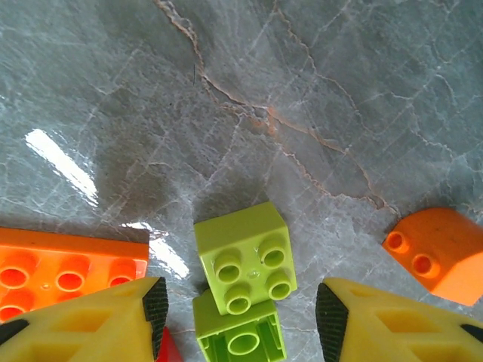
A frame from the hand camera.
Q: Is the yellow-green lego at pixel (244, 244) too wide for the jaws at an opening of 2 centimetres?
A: yes
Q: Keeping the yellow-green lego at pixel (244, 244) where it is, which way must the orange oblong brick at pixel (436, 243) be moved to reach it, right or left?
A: left
